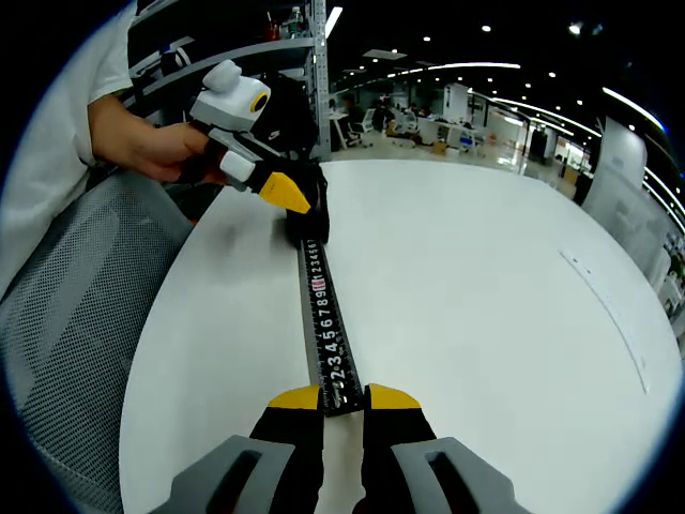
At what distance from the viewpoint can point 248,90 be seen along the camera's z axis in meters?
0.160

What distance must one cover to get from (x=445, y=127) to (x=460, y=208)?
4.800m

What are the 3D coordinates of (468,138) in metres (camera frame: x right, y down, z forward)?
(2.582, -2.800, 3.713)

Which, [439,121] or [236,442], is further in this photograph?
[439,121]

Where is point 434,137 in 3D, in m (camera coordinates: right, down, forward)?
(1.836, -2.793, 3.922)

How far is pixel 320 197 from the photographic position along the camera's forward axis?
0.238 metres

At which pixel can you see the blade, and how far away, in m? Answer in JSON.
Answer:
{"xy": [323, 312], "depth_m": 0.160}

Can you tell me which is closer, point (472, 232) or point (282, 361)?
point (282, 361)

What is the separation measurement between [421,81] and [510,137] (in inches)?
99.04

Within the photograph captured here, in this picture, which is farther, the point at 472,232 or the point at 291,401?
the point at 472,232

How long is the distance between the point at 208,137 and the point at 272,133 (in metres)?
0.949

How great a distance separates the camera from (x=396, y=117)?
422.2cm

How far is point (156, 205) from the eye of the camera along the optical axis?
0.253 metres

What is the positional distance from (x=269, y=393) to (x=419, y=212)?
30.5 centimetres

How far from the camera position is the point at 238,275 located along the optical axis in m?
0.229

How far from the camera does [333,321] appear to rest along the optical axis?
6.00 inches

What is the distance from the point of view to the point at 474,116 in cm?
385.1

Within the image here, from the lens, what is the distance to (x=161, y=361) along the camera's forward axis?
5.53 inches
